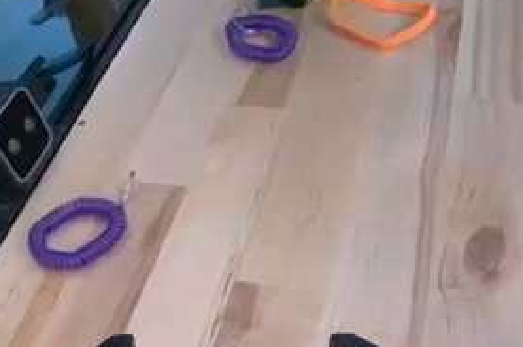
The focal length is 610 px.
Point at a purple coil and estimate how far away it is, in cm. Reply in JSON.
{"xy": [95, 206], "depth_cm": 34.2}
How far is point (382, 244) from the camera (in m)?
0.29
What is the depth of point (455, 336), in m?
0.26
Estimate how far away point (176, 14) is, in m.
0.46
